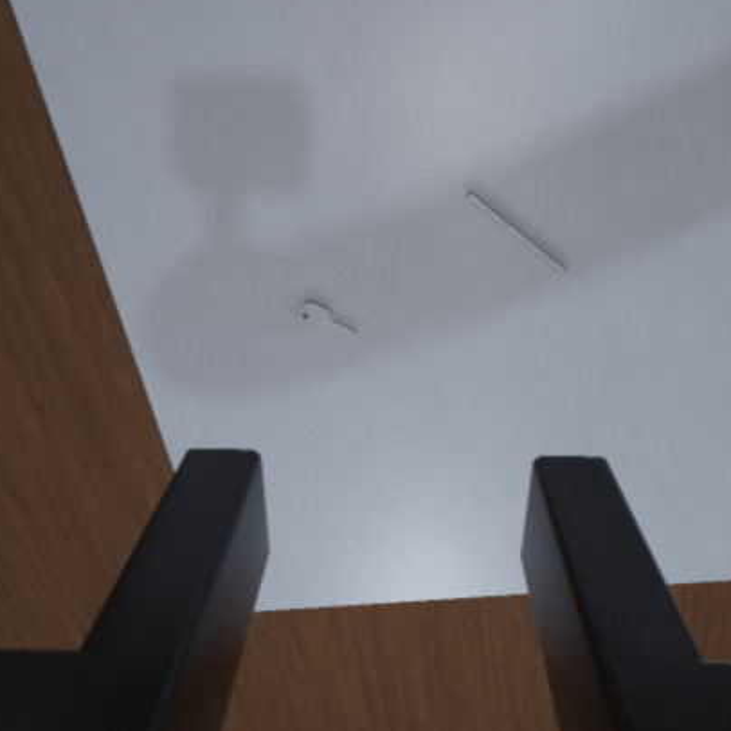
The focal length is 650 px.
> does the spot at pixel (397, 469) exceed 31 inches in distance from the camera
No
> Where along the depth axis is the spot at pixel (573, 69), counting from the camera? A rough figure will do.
Approx. 13 inches
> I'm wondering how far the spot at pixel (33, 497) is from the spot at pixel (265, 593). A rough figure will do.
Approx. 47 inches
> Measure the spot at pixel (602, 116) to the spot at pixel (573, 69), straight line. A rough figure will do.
Approx. 1 inch
